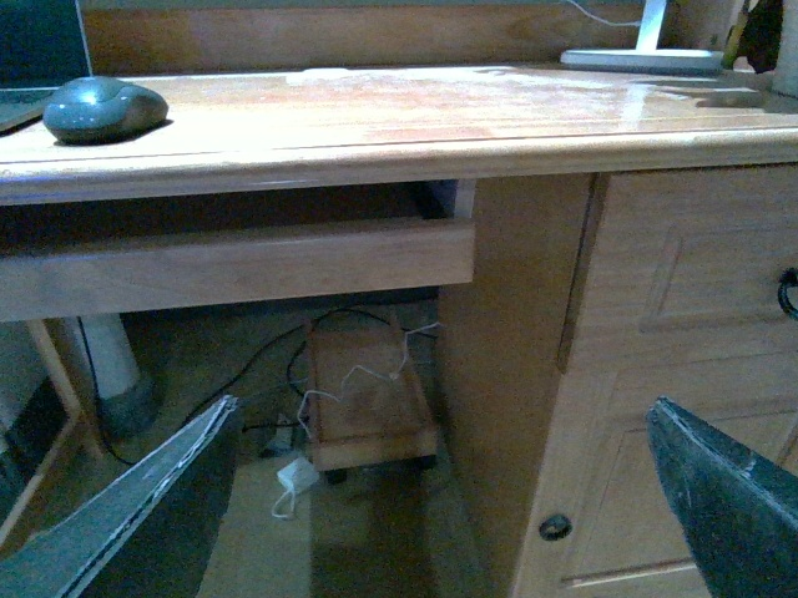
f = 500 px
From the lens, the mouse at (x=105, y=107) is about 324 millimeters away.
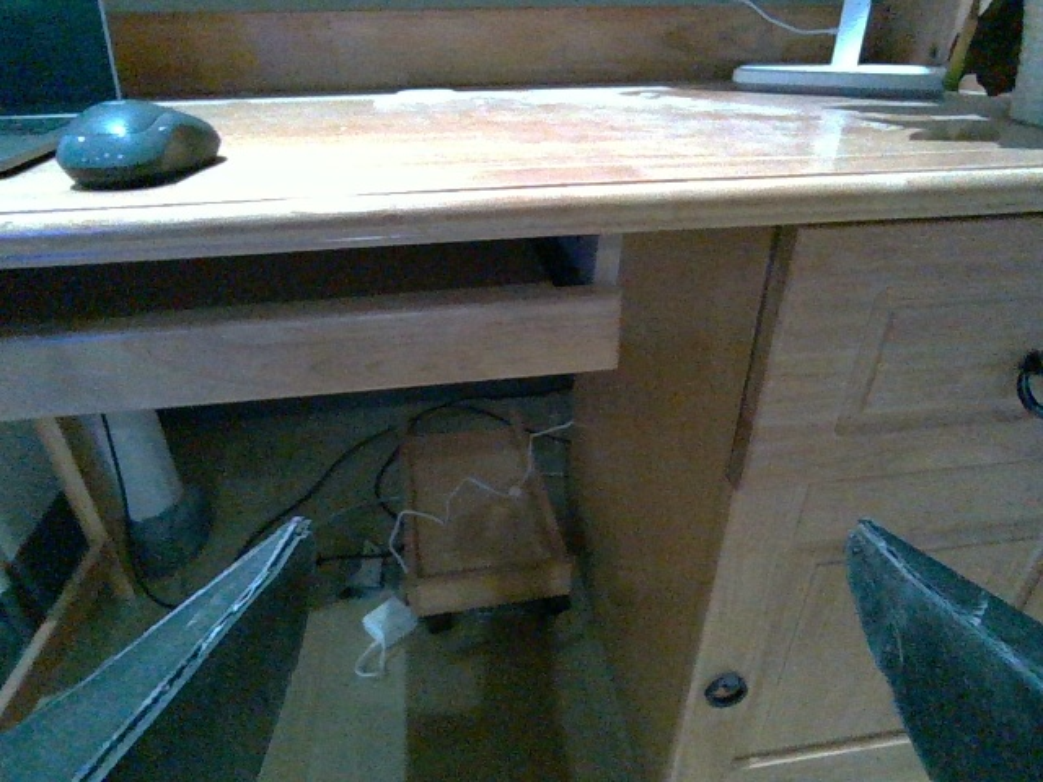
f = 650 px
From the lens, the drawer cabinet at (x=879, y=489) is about 476 millimeters away.
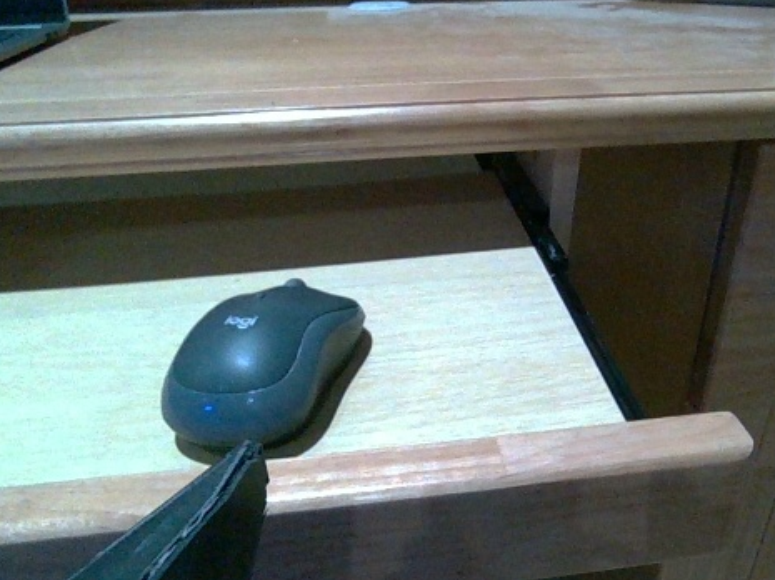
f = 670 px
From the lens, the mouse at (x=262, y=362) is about 217 millimeters away.
